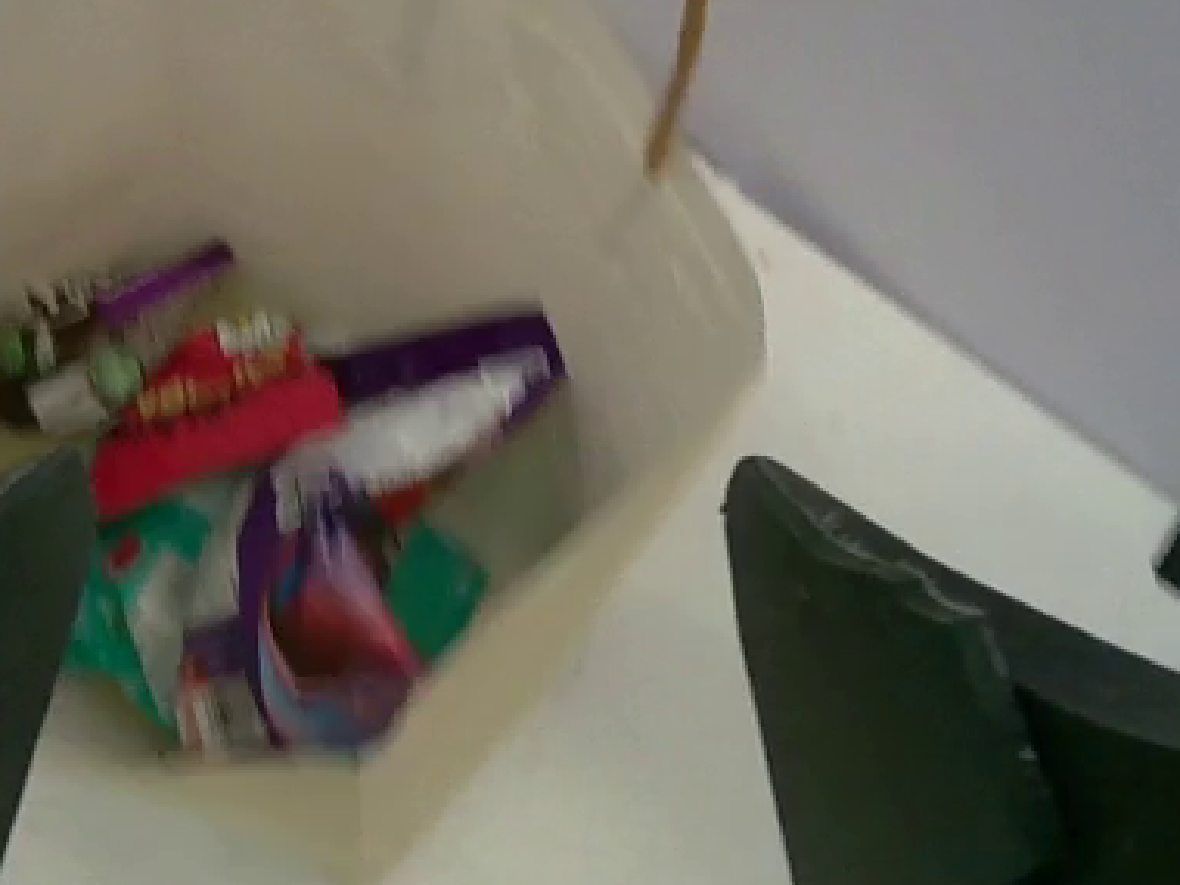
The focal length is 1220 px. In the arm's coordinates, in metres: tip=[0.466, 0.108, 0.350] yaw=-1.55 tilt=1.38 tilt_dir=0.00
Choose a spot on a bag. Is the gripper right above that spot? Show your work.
Bag: at (225, 51)
Going straight down, the gripper lands at: (351, 818)
Gap right in the image ~ -0.047 m
Gap up in the image ~ 0.172 m
Image right, in the arm's axes = (cos(yaw), sin(yaw)) = (cos(-1.55), sin(-1.55)) = (0.021, -1.000)
Image up, in the arm's axes = (-sin(yaw), cos(yaw)) = (1.000, 0.021)
Move = gap right * image right + gap up * image up = -0.047 * (0.021, -1.000) + 0.172 * (1.000, 0.021) = (0.171, 0.051) m
New position = tip + move = (0.466, 0.108) + (0.171, 0.051) = (0.637, 0.159) m
Length of the move = sqrt(0.171**2 + 0.051**2) = 0.178 m
Lined up (within 0.02 m)? 0.178 >= 0.02, so no
